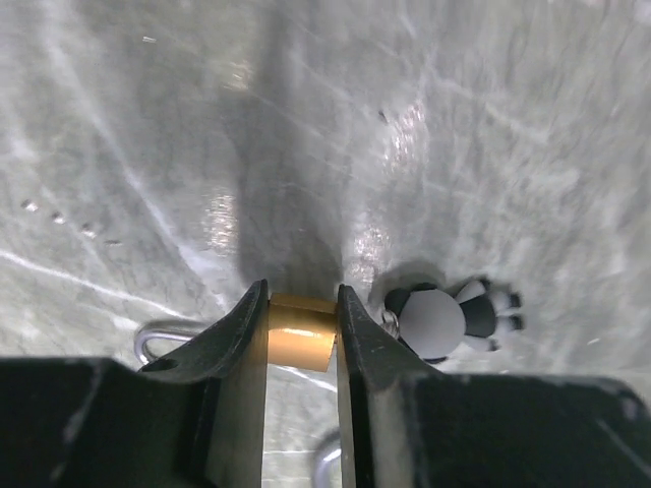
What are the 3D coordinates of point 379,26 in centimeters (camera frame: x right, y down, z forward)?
(1.7, -6.6, 11.8)

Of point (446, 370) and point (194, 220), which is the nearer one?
point (194, 220)

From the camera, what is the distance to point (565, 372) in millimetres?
194

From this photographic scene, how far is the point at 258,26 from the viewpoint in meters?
0.115

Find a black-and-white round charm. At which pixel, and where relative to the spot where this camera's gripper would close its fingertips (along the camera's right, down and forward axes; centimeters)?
(444,320), offset (5.5, 1.3, 1.4)

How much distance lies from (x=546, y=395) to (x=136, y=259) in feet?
0.473

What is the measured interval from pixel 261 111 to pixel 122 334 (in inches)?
4.22

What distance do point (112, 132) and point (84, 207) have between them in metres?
0.029

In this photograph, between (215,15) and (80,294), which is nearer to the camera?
(215,15)

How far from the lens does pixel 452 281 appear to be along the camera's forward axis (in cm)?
16.3

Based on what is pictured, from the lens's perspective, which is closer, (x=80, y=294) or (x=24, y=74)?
(x=24, y=74)

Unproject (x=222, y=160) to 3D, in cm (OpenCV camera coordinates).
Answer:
(-3.4, -2.9, 13.3)

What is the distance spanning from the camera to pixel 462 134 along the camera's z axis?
5.31 inches

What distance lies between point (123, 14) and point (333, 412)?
17.8cm

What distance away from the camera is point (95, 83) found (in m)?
0.119

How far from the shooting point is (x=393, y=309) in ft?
0.531

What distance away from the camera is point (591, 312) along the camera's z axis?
17.7cm

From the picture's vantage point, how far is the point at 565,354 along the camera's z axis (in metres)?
0.188
